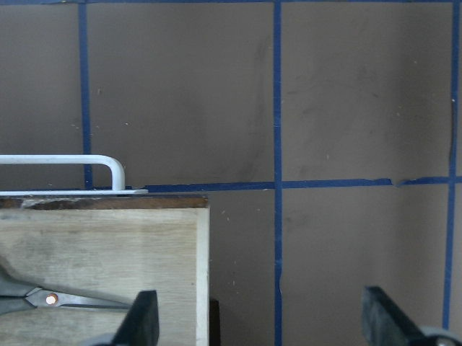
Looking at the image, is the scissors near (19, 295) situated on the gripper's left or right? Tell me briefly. Hmm, left.
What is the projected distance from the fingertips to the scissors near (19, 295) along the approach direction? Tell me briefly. Around 14.0 centimeters to go.
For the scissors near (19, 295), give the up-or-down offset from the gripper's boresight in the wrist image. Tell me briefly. A correction of 7.1 centimeters down.
